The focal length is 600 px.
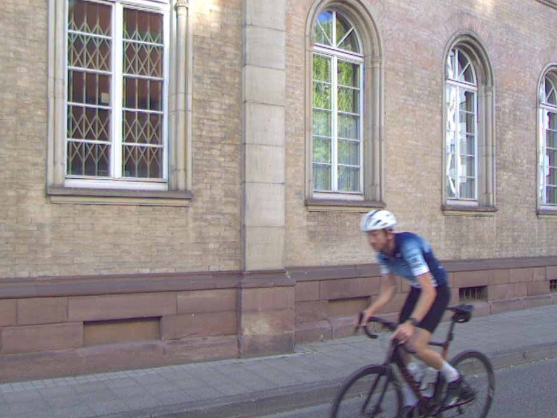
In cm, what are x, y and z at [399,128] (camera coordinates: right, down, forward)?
(184, -118, 925)

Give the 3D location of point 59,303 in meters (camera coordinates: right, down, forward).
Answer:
(-2.18, 0.90, 5.83)

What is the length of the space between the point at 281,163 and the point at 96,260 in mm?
2687

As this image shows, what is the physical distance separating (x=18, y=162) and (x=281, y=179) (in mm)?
3214

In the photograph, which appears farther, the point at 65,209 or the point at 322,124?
the point at 322,124

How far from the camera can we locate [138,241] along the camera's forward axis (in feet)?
20.9

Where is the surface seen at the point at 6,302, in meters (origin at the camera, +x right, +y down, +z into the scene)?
(-2.61, 0.86, 5.58)

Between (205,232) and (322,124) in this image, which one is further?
(322,124)

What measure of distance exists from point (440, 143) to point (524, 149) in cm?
265

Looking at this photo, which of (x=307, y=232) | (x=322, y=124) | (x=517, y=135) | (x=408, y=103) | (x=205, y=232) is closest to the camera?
(x=205, y=232)

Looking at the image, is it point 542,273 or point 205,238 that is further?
point 542,273

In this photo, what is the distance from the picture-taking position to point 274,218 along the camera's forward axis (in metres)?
7.11

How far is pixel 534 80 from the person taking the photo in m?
11.8

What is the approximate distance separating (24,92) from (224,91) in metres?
2.21

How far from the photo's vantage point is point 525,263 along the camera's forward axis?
37.4ft

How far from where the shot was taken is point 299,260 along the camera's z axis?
7.85 metres

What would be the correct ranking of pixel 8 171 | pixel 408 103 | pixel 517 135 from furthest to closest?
1. pixel 517 135
2. pixel 408 103
3. pixel 8 171

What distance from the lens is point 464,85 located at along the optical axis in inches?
425

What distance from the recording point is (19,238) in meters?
5.70

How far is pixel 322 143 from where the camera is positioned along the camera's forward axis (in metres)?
8.66

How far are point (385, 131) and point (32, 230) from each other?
5333mm

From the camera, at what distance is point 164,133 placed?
6.70 m

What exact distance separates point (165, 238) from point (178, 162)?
32.3 inches
